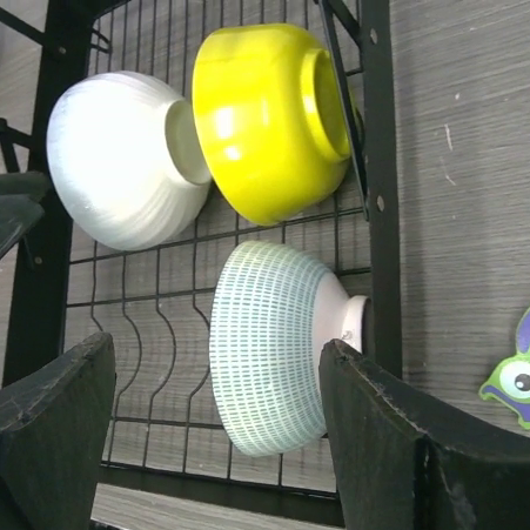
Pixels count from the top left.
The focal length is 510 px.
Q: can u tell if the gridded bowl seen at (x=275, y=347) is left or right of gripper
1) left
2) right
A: 2)
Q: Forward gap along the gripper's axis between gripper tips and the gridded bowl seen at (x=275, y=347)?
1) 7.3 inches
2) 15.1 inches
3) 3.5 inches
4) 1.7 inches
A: 4)
